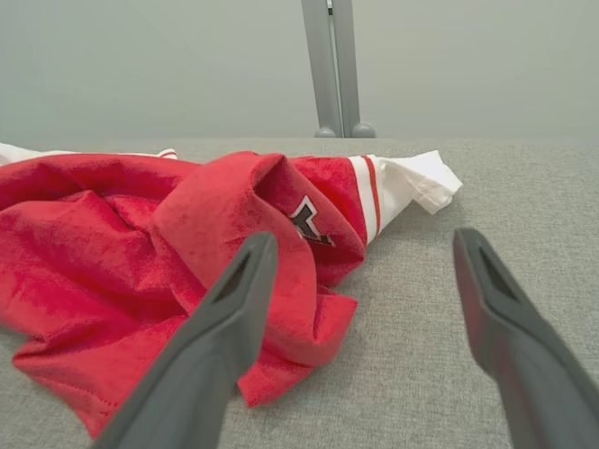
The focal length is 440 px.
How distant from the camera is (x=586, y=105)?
0.626 metres

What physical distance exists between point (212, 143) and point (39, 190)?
243 mm

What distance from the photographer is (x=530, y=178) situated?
322mm

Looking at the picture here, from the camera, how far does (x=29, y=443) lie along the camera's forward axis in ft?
0.685

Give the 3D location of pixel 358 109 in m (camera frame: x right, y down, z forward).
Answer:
(0.099, -0.195, 0.738)

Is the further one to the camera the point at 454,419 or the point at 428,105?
the point at 428,105

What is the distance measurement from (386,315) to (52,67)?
2.808ft

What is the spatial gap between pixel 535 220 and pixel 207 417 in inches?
10.37

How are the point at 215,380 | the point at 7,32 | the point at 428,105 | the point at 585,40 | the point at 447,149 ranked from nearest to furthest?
1. the point at 215,380
2. the point at 447,149
3. the point at 585,40
4. the point at 428,105
5. the point at 7,32

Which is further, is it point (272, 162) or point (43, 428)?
point (43, 428)

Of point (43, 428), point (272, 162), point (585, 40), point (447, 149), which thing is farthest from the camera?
point (585, 40)

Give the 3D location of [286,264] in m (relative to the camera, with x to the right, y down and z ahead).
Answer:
(-0.005, 0.016, 0.182)

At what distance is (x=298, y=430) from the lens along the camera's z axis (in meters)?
0.190

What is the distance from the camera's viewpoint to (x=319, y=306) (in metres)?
0.195

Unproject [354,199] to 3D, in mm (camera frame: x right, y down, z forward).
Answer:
(30, -14, 238)

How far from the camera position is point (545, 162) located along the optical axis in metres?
0.340

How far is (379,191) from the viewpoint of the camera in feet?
0.810

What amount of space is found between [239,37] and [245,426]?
64.8 centimetres

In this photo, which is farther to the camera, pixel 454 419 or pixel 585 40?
pixel 585 40

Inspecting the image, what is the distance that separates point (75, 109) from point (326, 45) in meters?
0.511

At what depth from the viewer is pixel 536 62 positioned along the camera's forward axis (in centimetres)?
61.5

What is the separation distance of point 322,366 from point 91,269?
0.395 ft

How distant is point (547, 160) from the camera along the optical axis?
0.342 metres
